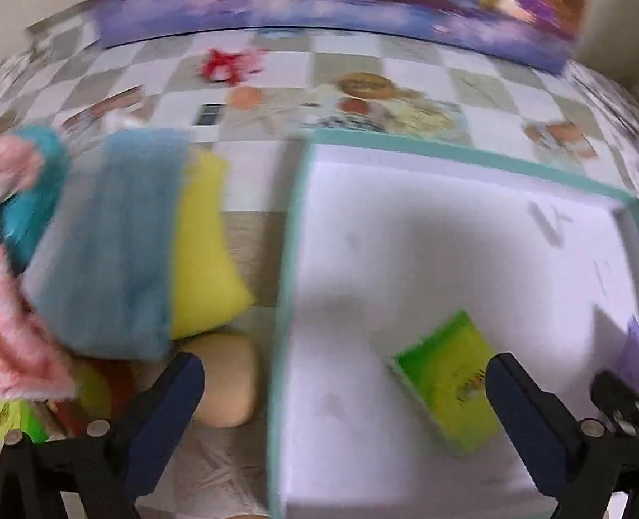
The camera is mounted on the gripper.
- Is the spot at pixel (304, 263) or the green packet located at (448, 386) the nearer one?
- the green packet located at (448, 386)
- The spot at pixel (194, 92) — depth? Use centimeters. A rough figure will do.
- 26 cm
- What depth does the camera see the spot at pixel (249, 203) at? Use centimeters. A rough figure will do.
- 22 cm
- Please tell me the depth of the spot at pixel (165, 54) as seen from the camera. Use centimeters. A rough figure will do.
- 29 cm
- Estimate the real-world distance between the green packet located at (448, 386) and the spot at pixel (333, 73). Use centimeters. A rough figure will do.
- 27 cm
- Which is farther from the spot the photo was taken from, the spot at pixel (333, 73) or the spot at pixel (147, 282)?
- the spot at pixel (333, 73)
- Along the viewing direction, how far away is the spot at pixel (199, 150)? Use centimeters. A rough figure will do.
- 18 cm
